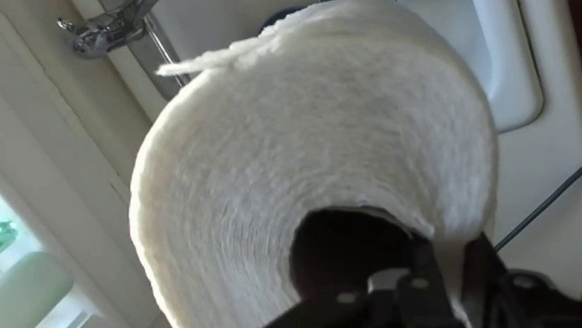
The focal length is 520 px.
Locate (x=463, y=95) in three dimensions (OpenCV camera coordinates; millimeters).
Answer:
(44, -18, 131)

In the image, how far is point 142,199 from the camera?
0.14 m

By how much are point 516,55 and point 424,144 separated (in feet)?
1.72

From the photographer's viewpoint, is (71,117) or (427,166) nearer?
(427,166)

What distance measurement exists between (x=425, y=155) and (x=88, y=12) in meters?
0.75

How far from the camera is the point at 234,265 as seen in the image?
156 millimetres

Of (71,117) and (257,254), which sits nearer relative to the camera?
(257,254)

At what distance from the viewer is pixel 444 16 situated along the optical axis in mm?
796

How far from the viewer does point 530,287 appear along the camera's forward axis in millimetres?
118

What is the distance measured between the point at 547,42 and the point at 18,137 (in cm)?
65.2

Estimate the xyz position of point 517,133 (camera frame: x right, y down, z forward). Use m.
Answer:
(0.295, -0.040, 0.656)

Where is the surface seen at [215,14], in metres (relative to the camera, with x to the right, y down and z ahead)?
(-0.119, -0.239, 0.879)

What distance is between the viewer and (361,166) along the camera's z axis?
0.474ft

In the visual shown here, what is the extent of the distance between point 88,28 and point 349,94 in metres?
0.67

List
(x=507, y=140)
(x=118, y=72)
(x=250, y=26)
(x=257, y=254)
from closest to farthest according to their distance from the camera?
(x=257, y=254) < (x=507, y=140) < (x=118, y=72) < (x=250, y=26)

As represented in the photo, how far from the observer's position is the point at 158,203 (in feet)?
0.47

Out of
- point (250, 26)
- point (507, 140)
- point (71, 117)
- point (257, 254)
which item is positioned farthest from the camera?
point (250, 26)

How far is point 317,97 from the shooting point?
0.14 m

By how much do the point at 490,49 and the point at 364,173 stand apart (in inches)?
20.93

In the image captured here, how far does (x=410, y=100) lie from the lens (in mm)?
134

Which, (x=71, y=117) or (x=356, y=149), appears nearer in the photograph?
(x=356, y=149)

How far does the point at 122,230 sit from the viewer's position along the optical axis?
78.6 cm
